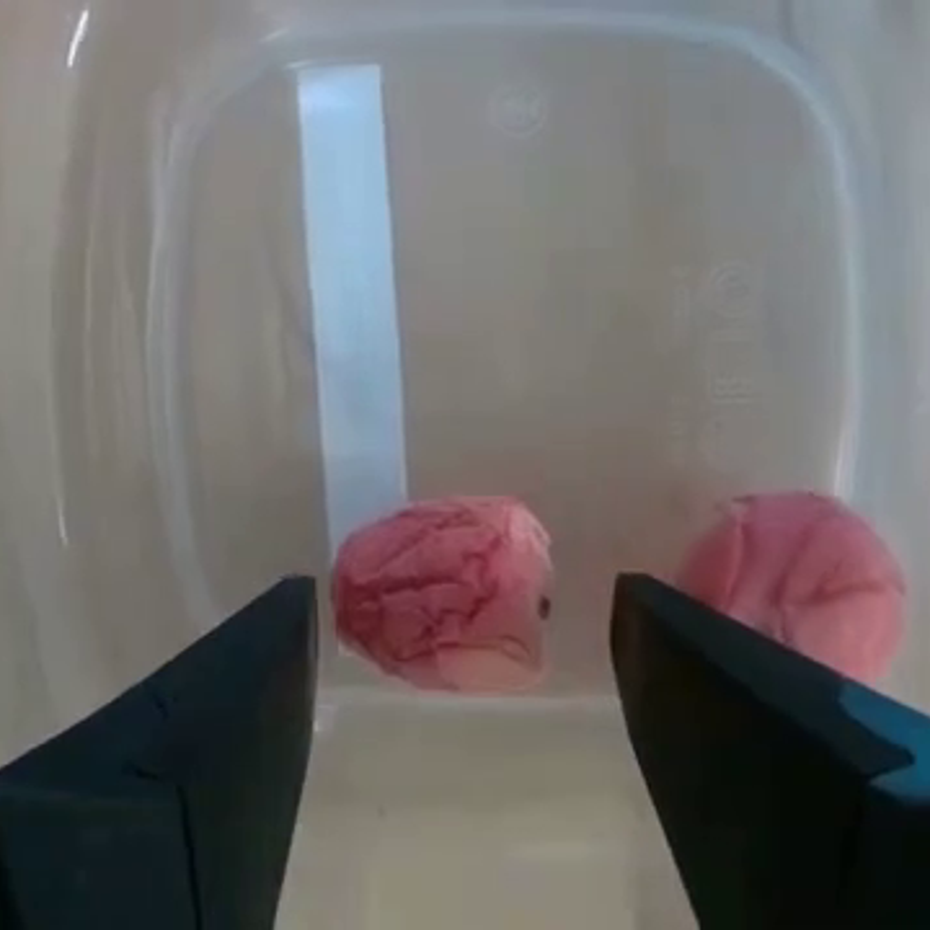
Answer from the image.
Does the pink fruit at pixel (445, 567) lie closer than 2 cm to the tips of the claw? (yes/no)
Yes.
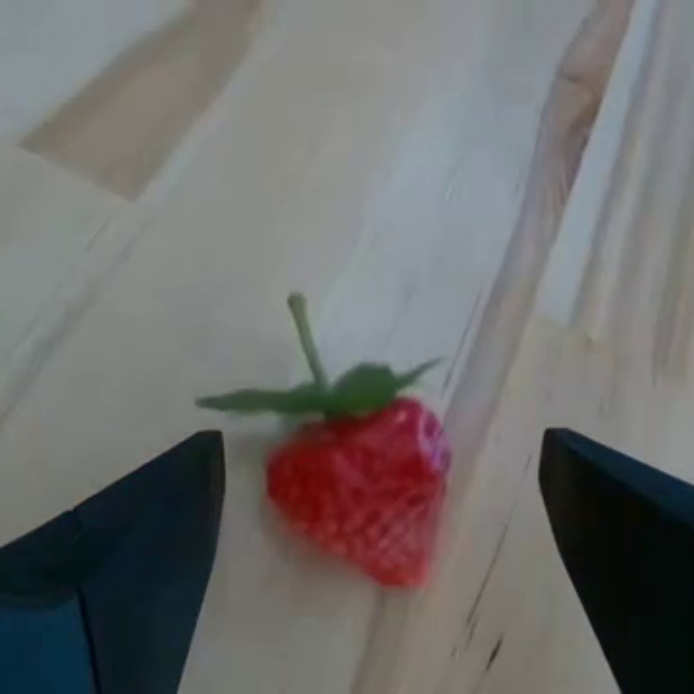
Does the strawberry at pixel (361, 463) lie closer than 2 cm to the tips of the claw? (yes/no)
Yes.
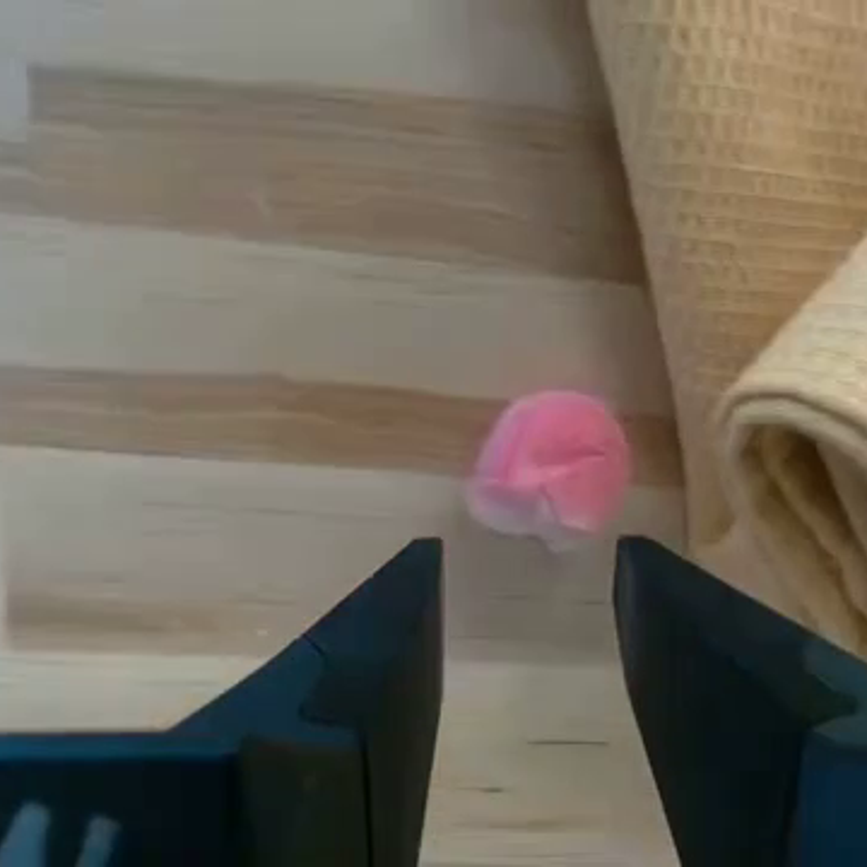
Does the small pink wrinkled fruit at pixel (555, 461) lie closer than 7.6 cm to the tips of the claw? (yes/no)
Yes.
